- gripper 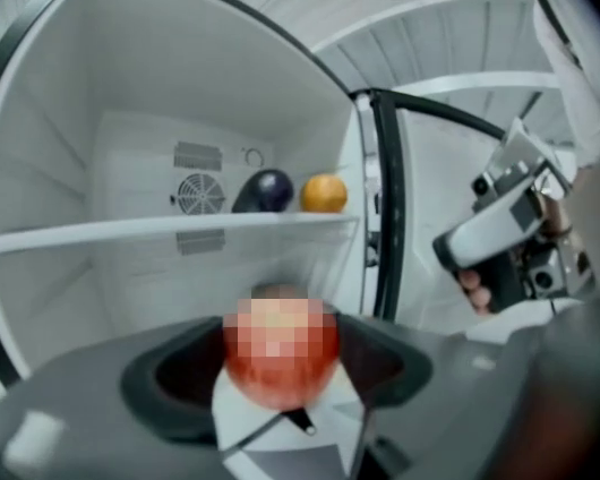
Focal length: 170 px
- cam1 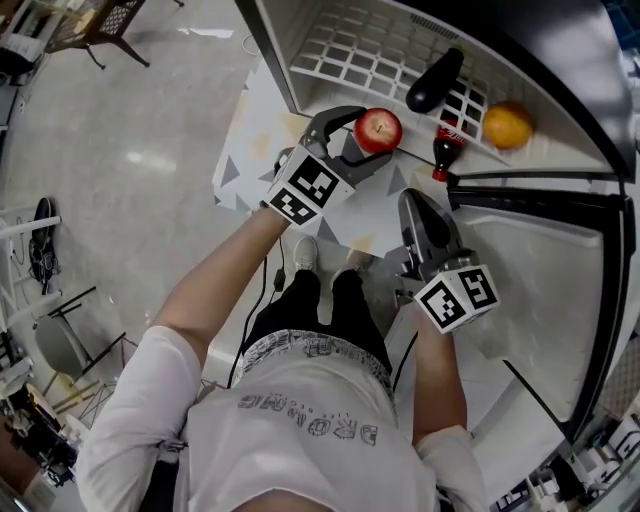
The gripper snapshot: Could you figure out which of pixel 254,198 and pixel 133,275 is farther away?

Pixel 133,275.

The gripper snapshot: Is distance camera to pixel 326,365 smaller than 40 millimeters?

No.

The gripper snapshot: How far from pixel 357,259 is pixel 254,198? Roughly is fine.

~214 millimeters.

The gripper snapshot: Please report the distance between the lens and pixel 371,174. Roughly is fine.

~256 millimeters.

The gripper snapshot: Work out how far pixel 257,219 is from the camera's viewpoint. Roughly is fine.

~114 millimeters.

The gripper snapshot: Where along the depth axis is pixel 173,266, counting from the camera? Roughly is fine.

~231 millimeters.

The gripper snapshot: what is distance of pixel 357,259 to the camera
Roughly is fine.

~283 millimeters.

